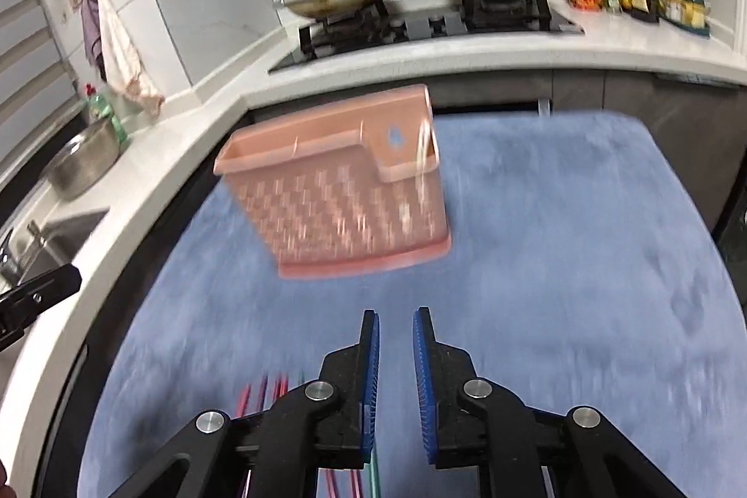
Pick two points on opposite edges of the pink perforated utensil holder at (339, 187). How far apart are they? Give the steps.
Actual span ≈ 16.4 cm
Edges: (316, 108), (349, 274)
Apparent span = √((349 - 316)² + (274 - 108)²) = 169 px
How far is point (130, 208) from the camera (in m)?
0.459
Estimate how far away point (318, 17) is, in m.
0.792
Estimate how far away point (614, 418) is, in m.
0.197
